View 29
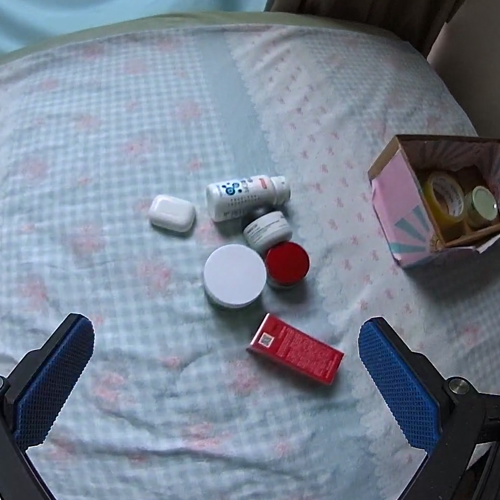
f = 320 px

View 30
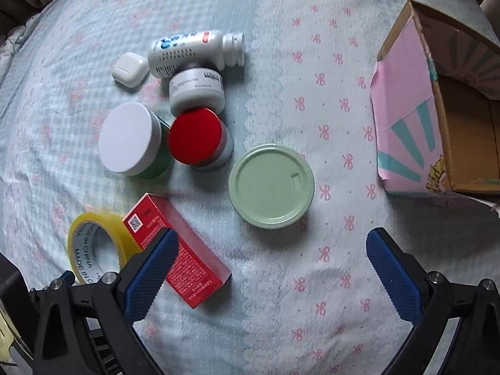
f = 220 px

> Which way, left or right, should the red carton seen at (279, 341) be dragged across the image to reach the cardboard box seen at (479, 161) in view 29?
Right.
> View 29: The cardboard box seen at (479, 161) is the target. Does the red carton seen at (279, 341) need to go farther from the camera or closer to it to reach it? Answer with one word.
Farther.
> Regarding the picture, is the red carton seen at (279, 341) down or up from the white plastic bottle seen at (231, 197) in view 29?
Down.
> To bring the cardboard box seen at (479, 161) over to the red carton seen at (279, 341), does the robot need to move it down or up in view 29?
Down.
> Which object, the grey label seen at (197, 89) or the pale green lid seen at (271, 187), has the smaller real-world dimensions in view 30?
The grey label.
